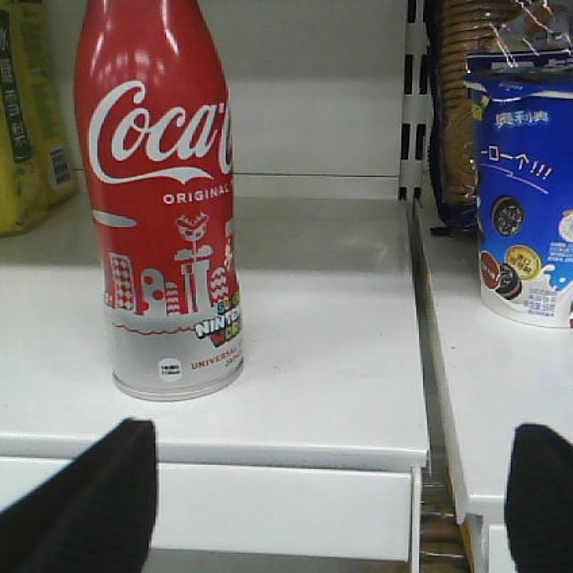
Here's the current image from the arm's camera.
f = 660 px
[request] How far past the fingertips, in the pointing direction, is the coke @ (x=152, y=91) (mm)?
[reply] 119mm.
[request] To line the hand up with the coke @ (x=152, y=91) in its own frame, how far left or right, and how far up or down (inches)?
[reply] 2.2in to the left / 2.3in up.
